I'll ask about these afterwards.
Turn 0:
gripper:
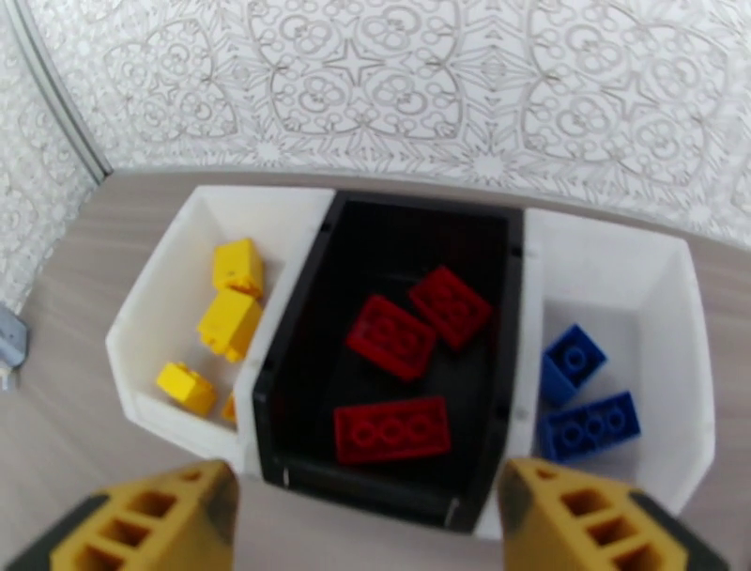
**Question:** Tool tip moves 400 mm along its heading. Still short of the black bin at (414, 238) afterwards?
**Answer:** No

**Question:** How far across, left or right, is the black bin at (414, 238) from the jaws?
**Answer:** 26 mm to the right

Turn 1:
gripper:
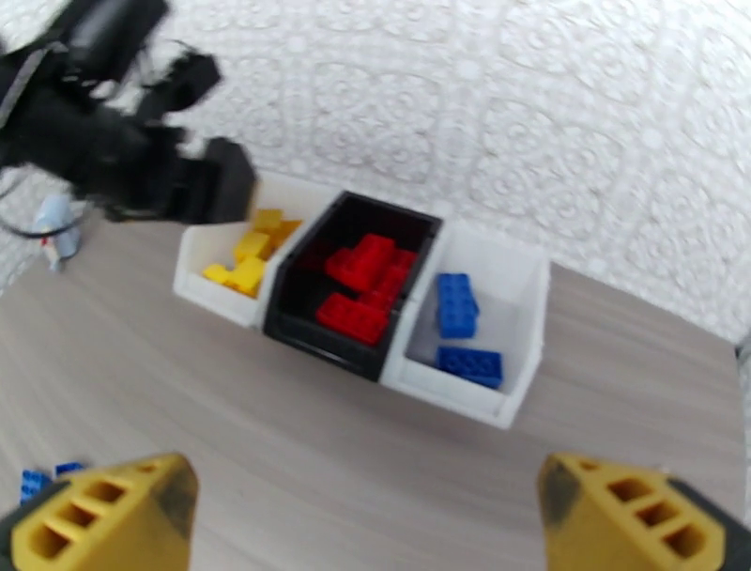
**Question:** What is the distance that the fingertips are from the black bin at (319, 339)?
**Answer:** Roughly 261 mm

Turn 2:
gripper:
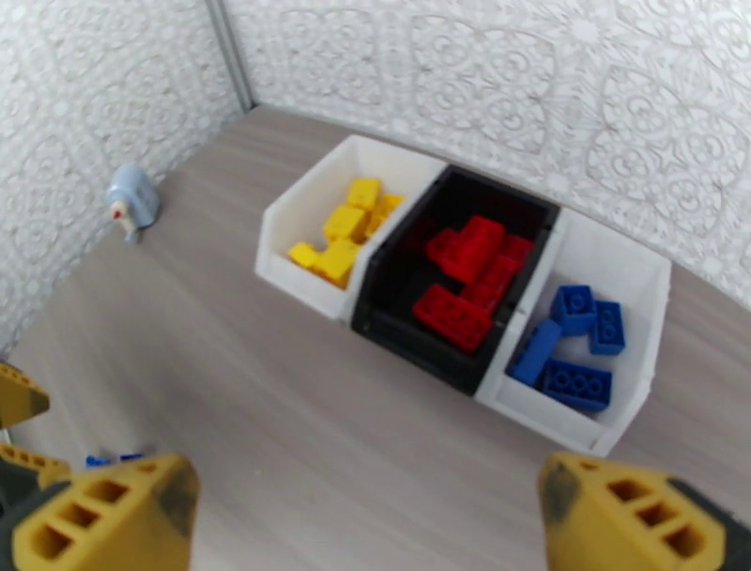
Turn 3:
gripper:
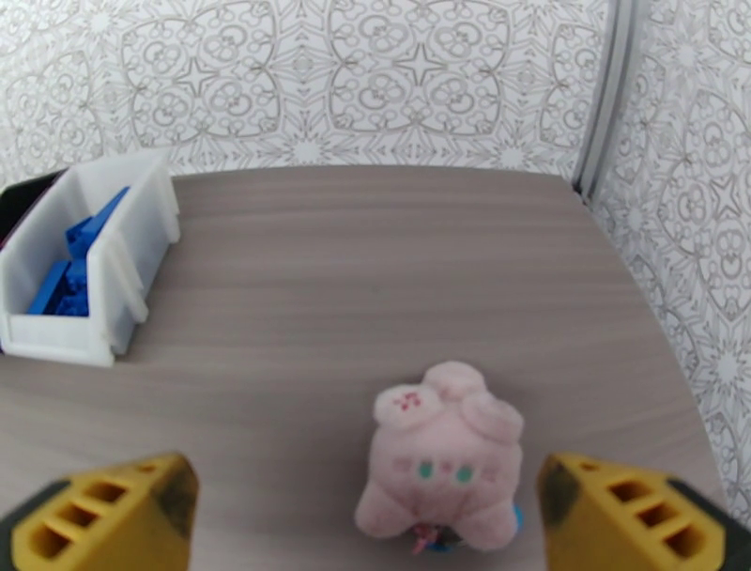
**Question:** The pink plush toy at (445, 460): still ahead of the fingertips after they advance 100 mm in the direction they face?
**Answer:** No

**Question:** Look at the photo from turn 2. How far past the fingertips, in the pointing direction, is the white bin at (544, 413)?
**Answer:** Roughly 130 mm

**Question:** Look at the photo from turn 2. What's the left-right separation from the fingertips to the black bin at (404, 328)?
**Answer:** 24 mm to the right

